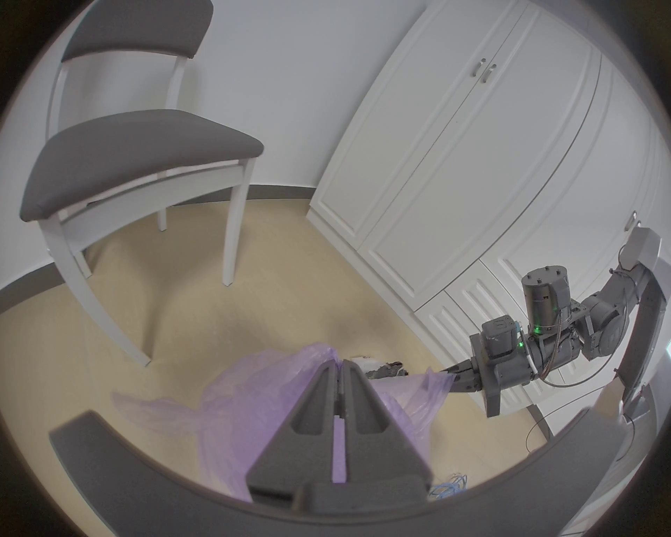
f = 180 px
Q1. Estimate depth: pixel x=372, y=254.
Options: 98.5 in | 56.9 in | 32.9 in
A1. 32.9 in

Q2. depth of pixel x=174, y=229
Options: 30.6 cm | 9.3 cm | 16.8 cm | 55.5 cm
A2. 55.5 cm

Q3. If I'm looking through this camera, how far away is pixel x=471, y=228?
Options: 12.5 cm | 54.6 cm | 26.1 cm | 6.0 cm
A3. 54.6 cm

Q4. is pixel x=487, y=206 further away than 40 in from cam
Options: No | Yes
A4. No

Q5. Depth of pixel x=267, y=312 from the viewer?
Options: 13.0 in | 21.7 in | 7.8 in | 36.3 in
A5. 21.7 in

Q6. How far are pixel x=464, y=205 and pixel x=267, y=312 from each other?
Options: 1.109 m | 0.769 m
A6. 0.769 m

